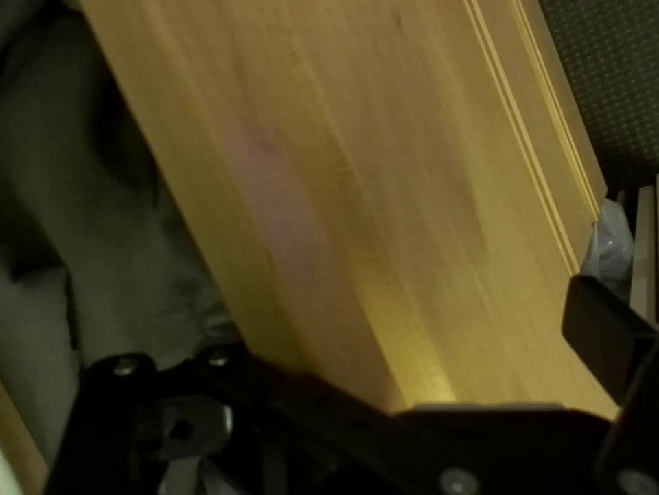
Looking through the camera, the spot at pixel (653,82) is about one hundred twenty-five centimetres away.
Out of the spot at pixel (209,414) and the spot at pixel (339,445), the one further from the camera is the spot at pixel (209,414).
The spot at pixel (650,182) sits one hundred thirty-two centimetres from the camera.
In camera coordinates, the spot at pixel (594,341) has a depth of fourteen centimetres.
